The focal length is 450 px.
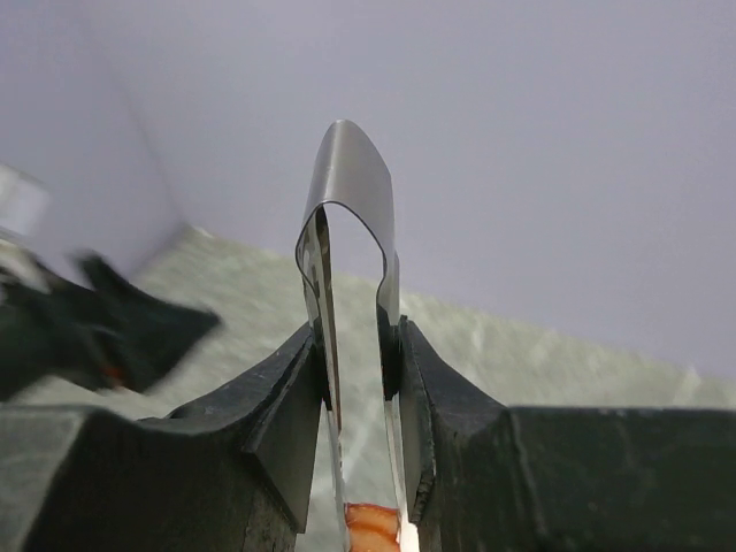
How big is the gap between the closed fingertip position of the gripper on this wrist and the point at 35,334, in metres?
0.245

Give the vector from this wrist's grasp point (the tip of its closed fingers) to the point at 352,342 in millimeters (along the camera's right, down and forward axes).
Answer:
(-26, 71, 438)

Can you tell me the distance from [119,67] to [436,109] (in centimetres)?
49.5

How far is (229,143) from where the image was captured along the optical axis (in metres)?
0.641

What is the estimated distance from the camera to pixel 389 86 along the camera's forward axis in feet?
1.526

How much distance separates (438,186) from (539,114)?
0.462 feet

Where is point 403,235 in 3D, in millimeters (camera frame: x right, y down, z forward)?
(35, -50, 591)

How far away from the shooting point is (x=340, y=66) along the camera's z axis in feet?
1.565

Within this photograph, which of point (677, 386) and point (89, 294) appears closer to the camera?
point (89, 294)

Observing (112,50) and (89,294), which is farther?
(112,50)

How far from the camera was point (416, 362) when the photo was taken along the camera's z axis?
4.05 inches

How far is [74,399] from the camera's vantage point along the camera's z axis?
55.9 cm

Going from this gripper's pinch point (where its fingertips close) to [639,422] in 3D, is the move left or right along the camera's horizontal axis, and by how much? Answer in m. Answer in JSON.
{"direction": "right", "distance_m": 0.025}

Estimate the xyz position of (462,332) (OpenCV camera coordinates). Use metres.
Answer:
(0.110, 0.076, 0.578)

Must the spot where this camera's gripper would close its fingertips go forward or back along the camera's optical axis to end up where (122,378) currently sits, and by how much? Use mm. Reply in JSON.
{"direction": "forward", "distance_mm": 150}

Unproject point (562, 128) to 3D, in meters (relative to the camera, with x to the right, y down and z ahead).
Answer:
(0.169, -0.132, 0.408)

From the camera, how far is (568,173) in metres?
0.434

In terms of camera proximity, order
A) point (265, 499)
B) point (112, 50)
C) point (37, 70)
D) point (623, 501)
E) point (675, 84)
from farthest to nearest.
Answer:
point (112, 50) → point (37, 70) → point (675, 84) → point (265, 499) → point (623, 501)

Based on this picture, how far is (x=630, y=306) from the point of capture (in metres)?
0.494

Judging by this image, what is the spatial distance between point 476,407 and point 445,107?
0.422 metres

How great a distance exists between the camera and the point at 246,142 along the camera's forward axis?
62.2 centimetres

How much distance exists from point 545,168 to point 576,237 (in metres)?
0.086

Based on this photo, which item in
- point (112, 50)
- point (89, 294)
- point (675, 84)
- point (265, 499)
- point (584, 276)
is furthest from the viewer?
point (112, 50)

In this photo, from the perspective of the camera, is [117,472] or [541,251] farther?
[541,251]

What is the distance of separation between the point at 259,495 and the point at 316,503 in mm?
425

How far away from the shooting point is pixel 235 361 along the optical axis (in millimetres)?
585

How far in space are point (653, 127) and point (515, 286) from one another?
237 millimetres
